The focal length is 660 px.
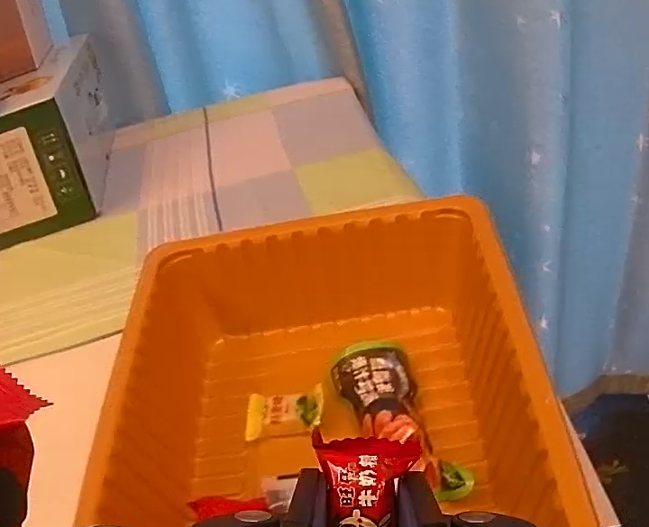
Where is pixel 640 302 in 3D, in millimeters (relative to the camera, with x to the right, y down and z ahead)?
(539, 59, 1072)

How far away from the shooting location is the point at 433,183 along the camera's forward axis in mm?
975

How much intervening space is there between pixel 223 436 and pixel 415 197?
0.882 ft

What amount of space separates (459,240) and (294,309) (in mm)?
114

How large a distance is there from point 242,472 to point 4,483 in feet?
0.71

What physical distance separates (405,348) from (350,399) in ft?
0.19

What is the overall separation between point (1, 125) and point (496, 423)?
18.96 inches

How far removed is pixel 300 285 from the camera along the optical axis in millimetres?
431

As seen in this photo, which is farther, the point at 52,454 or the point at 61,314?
the point at 61,314

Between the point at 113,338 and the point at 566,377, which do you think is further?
the point at 566,377

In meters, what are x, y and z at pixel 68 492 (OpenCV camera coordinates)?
(-0.152, 0.131, 0.363)

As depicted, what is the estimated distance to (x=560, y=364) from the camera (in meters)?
1.13

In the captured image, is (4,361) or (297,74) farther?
(297,74)

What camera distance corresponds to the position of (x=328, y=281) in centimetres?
43.0

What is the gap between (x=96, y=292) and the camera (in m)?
0.52

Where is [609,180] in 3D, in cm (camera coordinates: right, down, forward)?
(41.2, -12.7, 92.2)

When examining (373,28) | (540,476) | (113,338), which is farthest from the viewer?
(373,28)

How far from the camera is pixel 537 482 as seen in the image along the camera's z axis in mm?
261

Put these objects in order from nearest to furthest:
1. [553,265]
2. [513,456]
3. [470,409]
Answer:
[513,456] < [470,409] < [553,265]

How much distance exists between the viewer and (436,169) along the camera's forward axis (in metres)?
0.96

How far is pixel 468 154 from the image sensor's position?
94.4cm

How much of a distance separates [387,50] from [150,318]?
580mm

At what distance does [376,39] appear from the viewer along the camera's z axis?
2.715 feet
